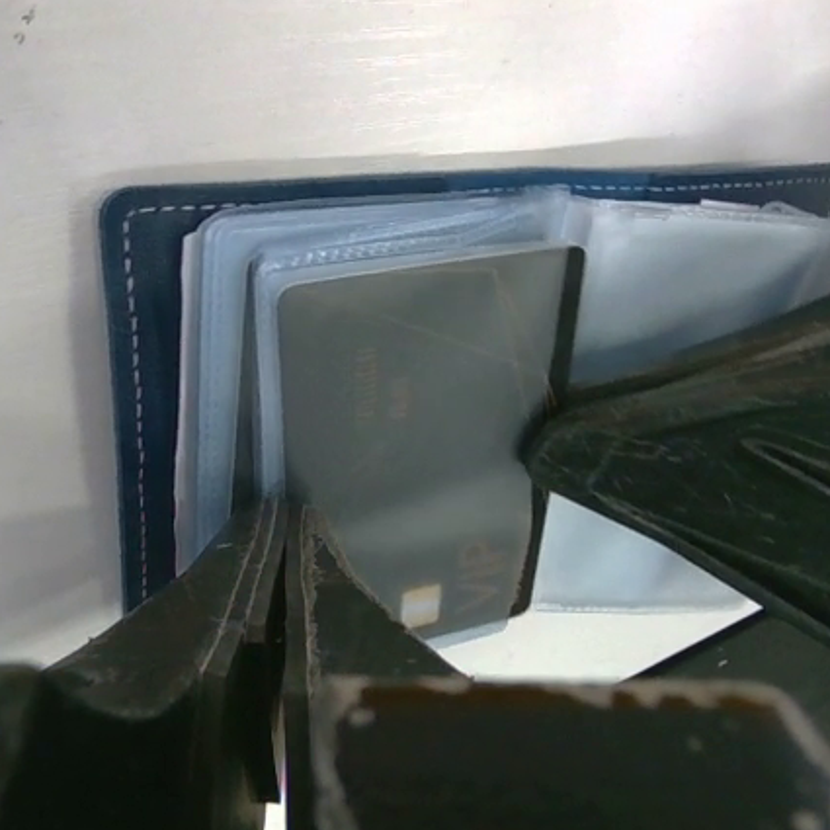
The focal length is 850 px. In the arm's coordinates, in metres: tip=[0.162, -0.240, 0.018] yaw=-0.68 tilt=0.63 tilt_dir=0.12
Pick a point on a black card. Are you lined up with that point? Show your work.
Black card: pixel (426, 350)
Going straight down, the gripper lands at: (258, 484)
Offset right in the image ~ 0.027 m
Offset up in the image ~ 0.027 m
Image right, in the arm's axes = (cos(yaw), sin(yaw)) = (cos(-0.68), sin(-0.68)) = (0.778, -0.629)
Image up, in the arm's axes = (-sin(yaw), cos(yaw)) = (0.629, 0.778)
Move = offset right * image right + offset up * image up = 0.027 * (0.778, -0.629) + 0.027 * (0.629, 0.778) = (0.038, 0.004) m
Goal = tip + move = (0.162, -0.240) + (0.038, 0.004) = (0.200, -0.236) m
Length of the move = sqrt(0.038**2 + 0.004**2) = 0.038 m
Lined up (within 0.02 m)? 0.038 >= 0.02, so no
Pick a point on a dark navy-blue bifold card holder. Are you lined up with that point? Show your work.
Dark navy-blue bifold card holder: pixel (149, 213)
Going straight down, the gripper lands at: (258, 484)
Offset right in the image ~ -0.017 m
Offset up in the image ~ 0.053 m
Image right, in the arm's axes = (cos(yaw), sin(yaw)) = (cos(-0.68), sin(-0.68)) = (0.778, -0.629)
Image up, in the arm's axes = (-sin(yaw), cos(yaw)) = (0.629, 0.778)
Move = offset right * image right + offset up * image up = -0.017 * (0.778, -0.629) + 0.053 * (0.629, 0.778) = (0.020, 0.052) m
Goal = tip + move = (0.162, -0.240) + (0.020, 0.052) = (0.182, -0.188) m
Length of the move = sqrt(0.020**2 + 0.052**2) = 0.056 m
Lined up (within 0.02 m)? 0.056 >= 0.02, so no
